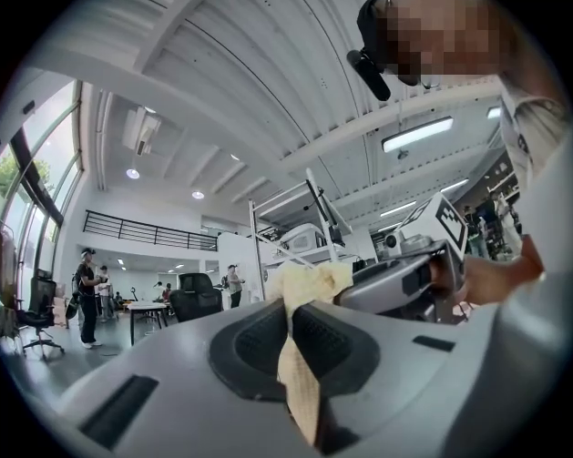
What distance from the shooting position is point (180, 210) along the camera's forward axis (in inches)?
222.35

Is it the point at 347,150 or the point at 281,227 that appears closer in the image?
the point at 281,227

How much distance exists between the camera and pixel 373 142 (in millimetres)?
1708

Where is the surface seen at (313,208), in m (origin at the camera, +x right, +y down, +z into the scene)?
(0.242, -0.186, 1.195)

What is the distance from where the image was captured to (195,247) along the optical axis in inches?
228.00

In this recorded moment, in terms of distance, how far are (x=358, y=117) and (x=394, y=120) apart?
467mm

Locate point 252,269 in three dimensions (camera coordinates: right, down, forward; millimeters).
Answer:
(-1261, 1505, 4949)

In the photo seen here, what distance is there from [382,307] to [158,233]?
23.367 feet

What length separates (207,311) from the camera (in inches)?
40.29

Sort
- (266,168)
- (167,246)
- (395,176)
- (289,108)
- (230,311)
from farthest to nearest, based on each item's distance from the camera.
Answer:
1. (167,246)
2. (395,176)
3. (266,168)
4. (289,108)
5. (230,311)

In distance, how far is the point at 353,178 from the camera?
256.5 centimetres

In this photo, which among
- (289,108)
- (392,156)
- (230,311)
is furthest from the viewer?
(392,156)

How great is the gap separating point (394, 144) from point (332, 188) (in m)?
1.572

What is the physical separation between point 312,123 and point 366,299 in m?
1.901

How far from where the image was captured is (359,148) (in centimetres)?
184.7

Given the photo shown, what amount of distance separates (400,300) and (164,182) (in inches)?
312.74

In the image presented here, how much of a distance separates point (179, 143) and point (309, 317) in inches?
225.70

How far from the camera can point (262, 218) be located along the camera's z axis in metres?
1.261

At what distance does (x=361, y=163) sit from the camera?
2171 mm

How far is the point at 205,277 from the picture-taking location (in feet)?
3.644

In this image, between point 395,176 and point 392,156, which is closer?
point 392,156

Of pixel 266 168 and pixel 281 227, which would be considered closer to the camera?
pixel 281 227

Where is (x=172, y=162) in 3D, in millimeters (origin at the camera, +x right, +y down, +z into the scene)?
(-4514, -2640, 4195)
